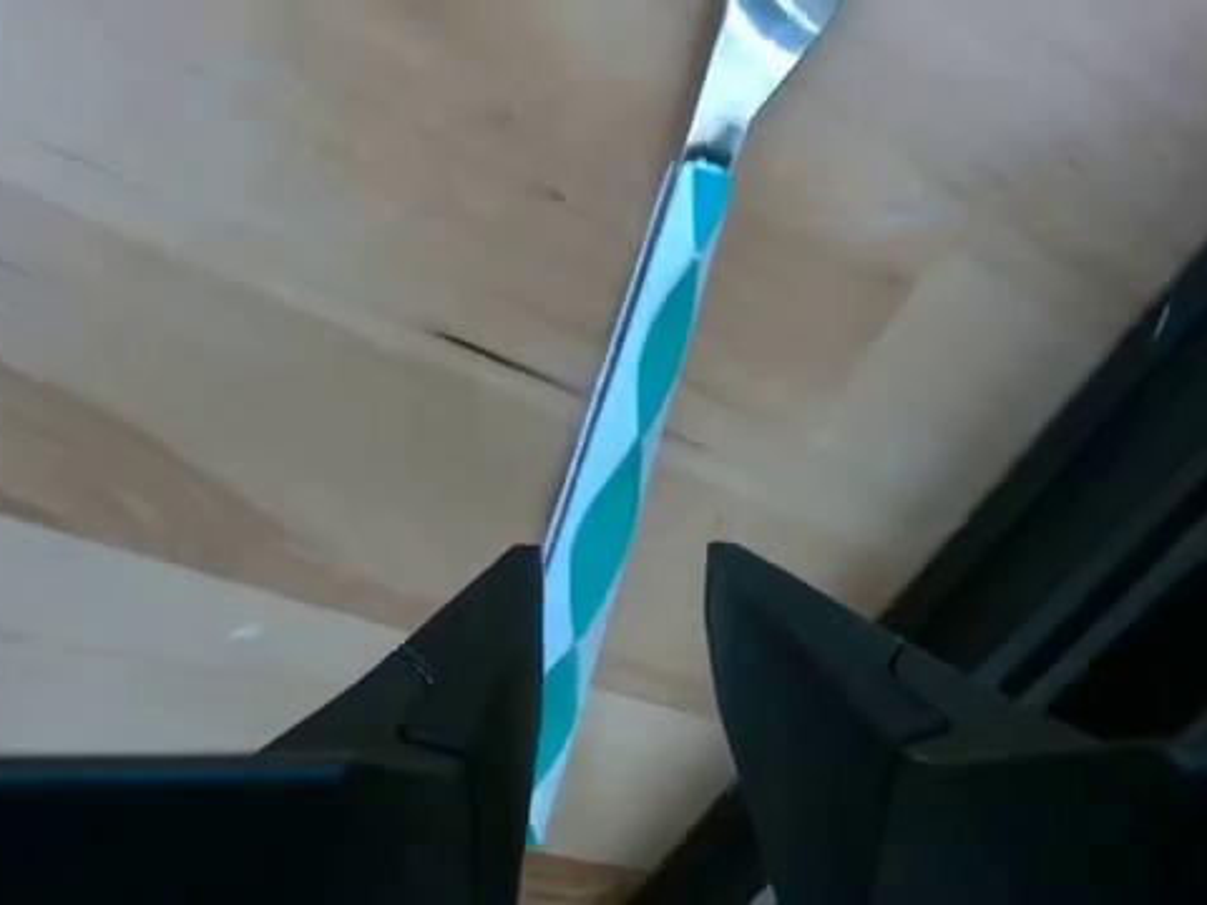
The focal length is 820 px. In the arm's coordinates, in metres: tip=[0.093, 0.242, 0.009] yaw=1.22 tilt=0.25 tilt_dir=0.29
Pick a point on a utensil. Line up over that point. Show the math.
Utensil: at (743, 79)
Spot straight below the gripper: (617, 519)
Gap right in the image ≈ 0.013 m
Gap up in the image ≈ 0.060 m
Image right, in the arm's axes = (cos(yaw), sin(yaw)) = (cos(1.22), sin(1.22)) = (0.344, 0.939)
Image up, in the arm's axes = (-sin(yaw), cos(yaw)) = (-0.939, 0.344)
Move = gap right × image right + gap up × image up = 0.013 × (0.344, 0.939) + 0.060 × (-0.939, 0.344) = (-0.052, 0.033) m
Target = tip + move = (0.093, 0.242) + (-0.052, 0.033) = (0.041, 0.275) m
Length of the move = √((-0.052)² + 0.033²) = 0.062 m
Lined up before the move (within 0.02 m)? 0.062 ≥ 0.02, so no
